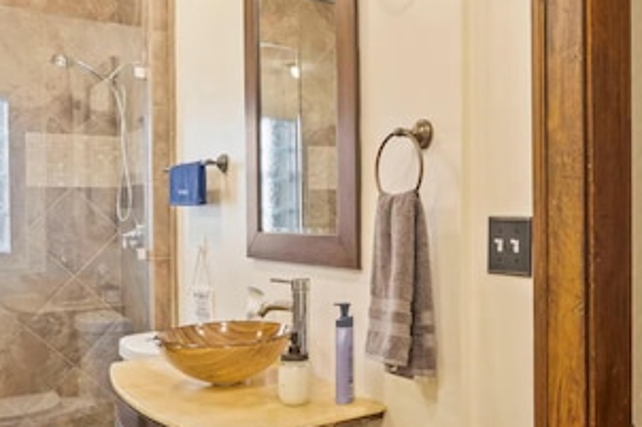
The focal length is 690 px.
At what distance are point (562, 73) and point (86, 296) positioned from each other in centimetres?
274

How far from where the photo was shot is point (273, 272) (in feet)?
7.65

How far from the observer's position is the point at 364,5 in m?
1.86

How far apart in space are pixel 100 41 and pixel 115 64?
0.13 meters

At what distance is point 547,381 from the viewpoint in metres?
1.30

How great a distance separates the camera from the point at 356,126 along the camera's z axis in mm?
1865

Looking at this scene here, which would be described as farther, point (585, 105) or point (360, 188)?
point (360, 188)

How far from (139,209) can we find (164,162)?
0.29m

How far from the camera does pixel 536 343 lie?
132cm

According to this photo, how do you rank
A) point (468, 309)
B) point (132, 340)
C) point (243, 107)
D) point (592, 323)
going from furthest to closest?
point (132, 340) > point (243, 107) > point (468, 309) > point (592, 323)

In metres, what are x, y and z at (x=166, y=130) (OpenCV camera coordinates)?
(-0.69, -0.37, 3.24)

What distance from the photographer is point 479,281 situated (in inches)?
58.2

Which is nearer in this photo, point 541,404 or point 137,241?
point 541,404

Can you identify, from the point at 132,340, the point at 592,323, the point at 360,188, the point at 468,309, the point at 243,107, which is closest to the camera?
the point at 592,323

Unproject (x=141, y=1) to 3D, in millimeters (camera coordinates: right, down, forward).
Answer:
(-839, -1006, 3410)

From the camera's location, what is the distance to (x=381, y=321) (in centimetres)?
162

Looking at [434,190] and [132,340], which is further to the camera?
[132,340]

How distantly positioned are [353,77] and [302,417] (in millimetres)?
891

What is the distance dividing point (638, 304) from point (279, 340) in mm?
956

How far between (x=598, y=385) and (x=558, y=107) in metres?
0.53

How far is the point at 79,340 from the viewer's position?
3.42m

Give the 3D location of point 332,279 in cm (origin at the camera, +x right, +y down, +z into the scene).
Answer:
(4, 19, 199)

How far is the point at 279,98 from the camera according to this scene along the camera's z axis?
2268 mm
